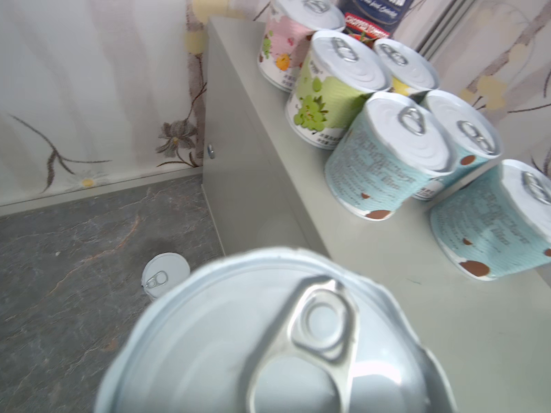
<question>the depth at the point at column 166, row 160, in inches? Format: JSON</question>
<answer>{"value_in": 21.9}</answer>
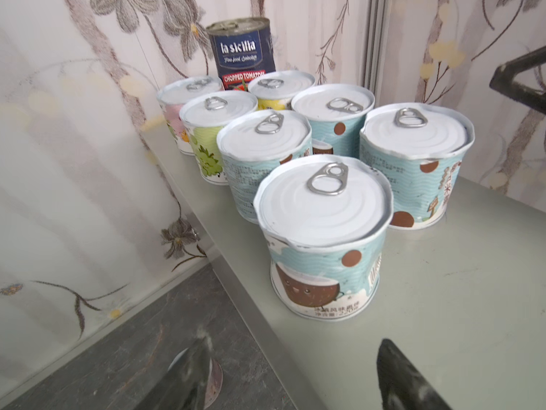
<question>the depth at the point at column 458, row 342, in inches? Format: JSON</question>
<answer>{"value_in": 4.8}</answer>
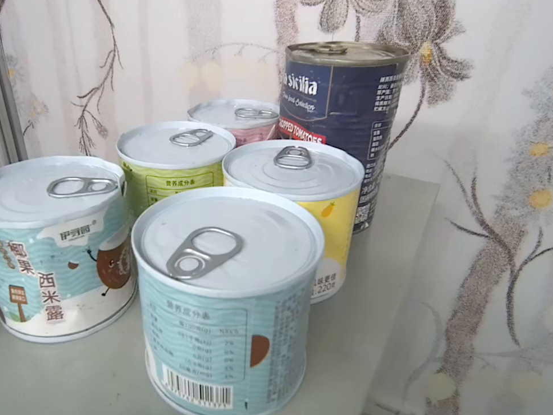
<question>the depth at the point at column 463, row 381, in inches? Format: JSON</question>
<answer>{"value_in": 21.8}</answer>
